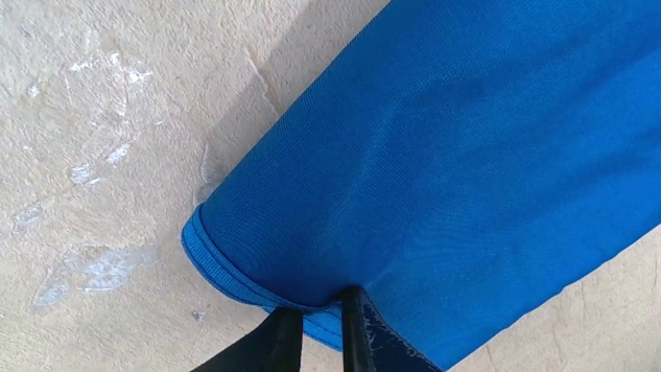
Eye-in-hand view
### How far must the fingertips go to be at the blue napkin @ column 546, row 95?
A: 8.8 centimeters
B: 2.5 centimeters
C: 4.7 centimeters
A

